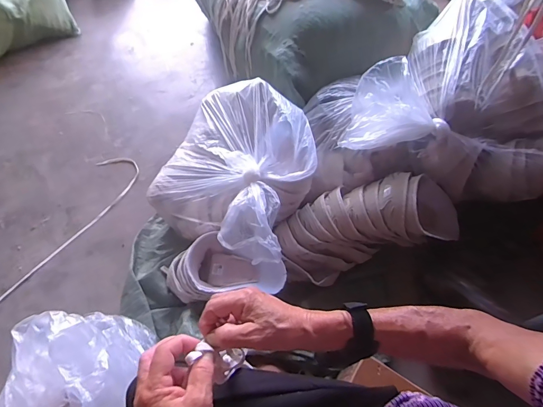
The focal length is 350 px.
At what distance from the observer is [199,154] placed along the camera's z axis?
941 mm

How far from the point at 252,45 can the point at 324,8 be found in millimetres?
224

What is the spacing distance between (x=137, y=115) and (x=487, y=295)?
1.23 m

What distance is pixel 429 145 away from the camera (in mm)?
799

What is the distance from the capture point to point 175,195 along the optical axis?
0.91m

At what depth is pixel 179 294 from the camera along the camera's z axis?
2.866 ft

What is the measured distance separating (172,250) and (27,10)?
1.19 meters

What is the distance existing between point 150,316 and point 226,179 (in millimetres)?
390

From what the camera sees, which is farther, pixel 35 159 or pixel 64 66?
pixel 64 66

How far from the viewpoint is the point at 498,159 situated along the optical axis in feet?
2.46

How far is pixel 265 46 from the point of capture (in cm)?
97.4

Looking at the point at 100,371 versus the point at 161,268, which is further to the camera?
the point at 161,268

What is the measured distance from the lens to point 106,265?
3.304 ft

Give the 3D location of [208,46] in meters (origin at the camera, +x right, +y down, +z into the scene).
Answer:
(-0.272, -0.684, 1.538)

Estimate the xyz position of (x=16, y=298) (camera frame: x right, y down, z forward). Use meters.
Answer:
(-0.683, 0.257, 0.970)

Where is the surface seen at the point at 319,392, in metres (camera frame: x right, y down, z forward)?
(0.061, 0.240, 0.442)

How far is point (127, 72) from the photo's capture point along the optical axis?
1441 mm

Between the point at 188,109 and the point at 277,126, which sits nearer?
the point at 277,126

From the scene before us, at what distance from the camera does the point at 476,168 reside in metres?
0.76

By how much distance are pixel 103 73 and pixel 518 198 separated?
149.6cm

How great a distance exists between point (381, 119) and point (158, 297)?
69.8cm

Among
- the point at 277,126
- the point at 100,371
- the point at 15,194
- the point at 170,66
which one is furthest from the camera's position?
the point at 170,66

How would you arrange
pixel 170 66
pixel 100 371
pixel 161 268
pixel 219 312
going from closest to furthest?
pixel 219 312 → pixel 100 371 → pixel 161 268 → pixel 170 66
